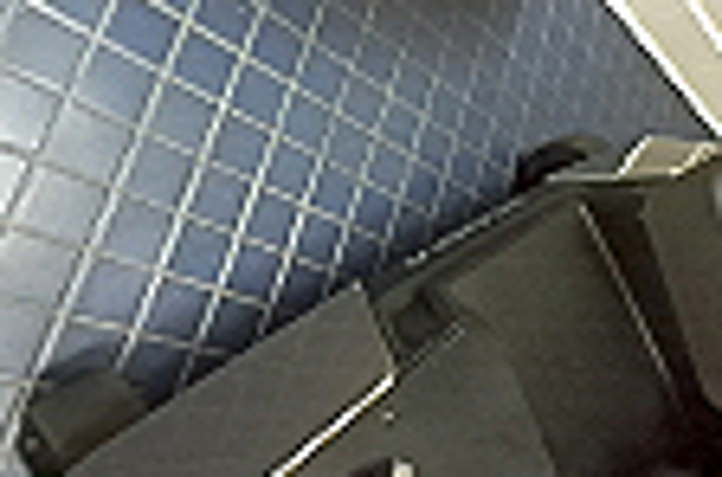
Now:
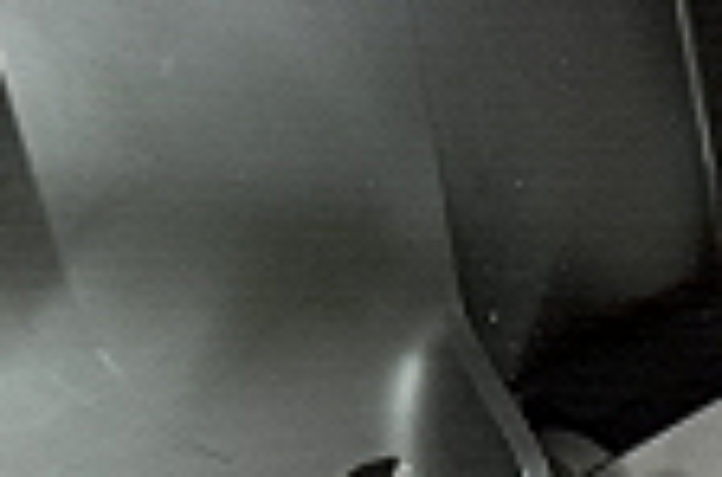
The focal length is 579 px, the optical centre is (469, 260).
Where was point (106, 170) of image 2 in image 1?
out of view
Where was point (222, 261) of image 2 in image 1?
out of view
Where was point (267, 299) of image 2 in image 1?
out of view
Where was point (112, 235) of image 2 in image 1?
out of view
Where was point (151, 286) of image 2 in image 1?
out of view
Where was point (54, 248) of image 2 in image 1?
out of view
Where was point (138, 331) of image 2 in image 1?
out of view
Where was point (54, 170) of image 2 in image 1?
out of view
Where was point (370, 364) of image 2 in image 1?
out of view
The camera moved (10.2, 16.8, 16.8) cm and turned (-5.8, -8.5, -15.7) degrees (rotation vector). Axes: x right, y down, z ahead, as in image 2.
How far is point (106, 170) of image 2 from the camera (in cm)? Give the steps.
Match in image 1: out of view, so can't triangulate
Estimated depth ≈ 16.7 cm
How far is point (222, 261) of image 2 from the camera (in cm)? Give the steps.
Match in image 1: out of view, so can't triangulate
Estimated depth ≈ 18.7 cm
